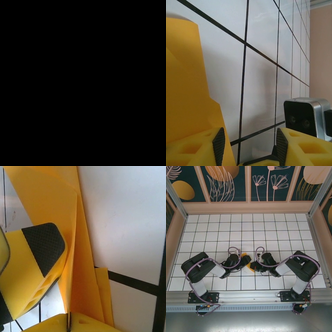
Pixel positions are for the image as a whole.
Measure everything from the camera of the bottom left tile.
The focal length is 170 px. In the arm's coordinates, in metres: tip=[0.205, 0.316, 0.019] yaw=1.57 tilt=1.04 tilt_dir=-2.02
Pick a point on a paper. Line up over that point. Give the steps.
Paper: pixel (53, 193)
Spot straight below the gripper: (69, 323)
Offset right in the picture ~ -0.019 m
Offset up in the picture ~ 0.074 m
Picture right, in the arm's axes = (cos(yaw), sin(yaw)) = (cos(1.57), sin(1.57)) = (0.001, 1.000)
Picture up, in the arm's axes = (-sin(yaw), cos(yaw)) = (-1.000, 0.001)
Move = offset right * picture right + offset up * picture up = -0.019 * (0.001, 1.000) + 0.074 * (-1.000, 0.001) = (-0.074, -0.019) m
Goal = tip + move = (0.205, 0.316) + (-0.074, -0.019) = (0.131, 0.297) m
Length of the move = sqrt((-0.074)**2 + (-0.019)**2) = 0.076 m
Already lined up (within 0.02 m)? 0.076 >= 0.02, so no
